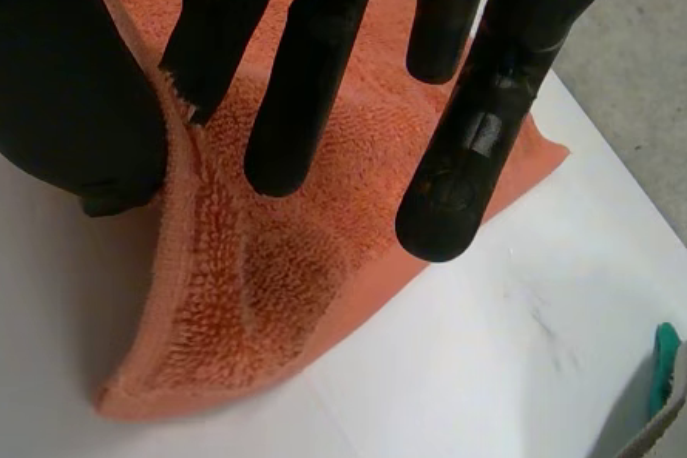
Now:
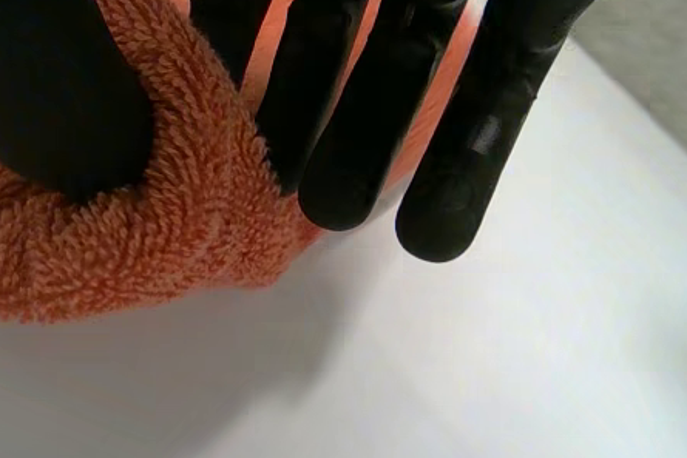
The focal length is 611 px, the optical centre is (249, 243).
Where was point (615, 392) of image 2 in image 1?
[444, 302]
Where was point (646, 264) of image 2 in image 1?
[519, 210]
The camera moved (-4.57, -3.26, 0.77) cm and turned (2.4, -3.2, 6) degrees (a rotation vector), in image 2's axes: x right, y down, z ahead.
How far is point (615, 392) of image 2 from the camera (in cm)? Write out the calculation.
Same point in image 1: (444, 302)
Lens distortion: small
Corrected for the turn = (444, 302) rotated by (-2.4, 3.2, -6) degrees = (490, 306)
Shift in x = 490 - 615 = -125 px
Pixels from centre = 490 - 249 = 241 px
Depth = (focal length × move right - pixels from centre × move ahead) / shift = (611 × (-4.57) - 241 × 0.77) / (-125) = (-2792.27 - 185.57) / (-125) = -2977.84 / (-125) = 23.8 cm
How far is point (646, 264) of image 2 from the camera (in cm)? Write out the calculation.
Same point in image 1: (519, 210)
Lens distortion: small
Corrected for the turn = (519, 210) rotated by (-2.4, 3.2, -6) degrees = (556, 205)
Shift in x = 556 - 646 = -90 px
Pixels from centre = 556 - 249 = 307 px
Depth = (focal length × move right - pixels from centre × move ahead) / shift = (611 × (-4.57) - 307 × 0.77) / (-90) = (-2792.27 - 236.39) / (-90) = -3028.66 / (-90) = 33.7 cm
